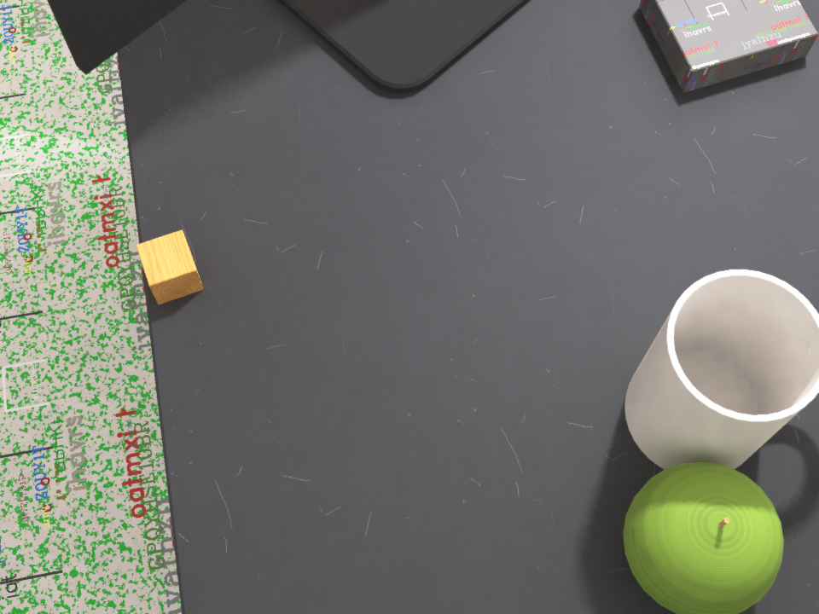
depth of the block at (169, 267)
I need it in m. Reply in plain English.
The scene depth at the block at (169, 267) is 0.649 metres.

Range to the surface at (684, 364)? I need it in m. Reply in plain English.
The range from the camera to the surface at (684, 364) is 0.655 metres.

Find which of the surface at (694, 56) and the surface at (727, 502) lies farther from the camera. Reply in plain English.
Comparing how far the surface at (694, 56) and the surface at (727, 502) are from the camera, the farther is the surface at (694, 56).

Distance, the surface at (684, 364) to the block at (169, 267)? I need it in m. Reply in plain English.
Measured point to point, the surface at (684, 364) and the block at (169, 267) are 0.303 metres apart.

Let me know the depth of the surface at (35, 43). I need it in m. Reply in plain English.
The z-distance from the camera to the surface at (35, 43) is 1.594 metres.

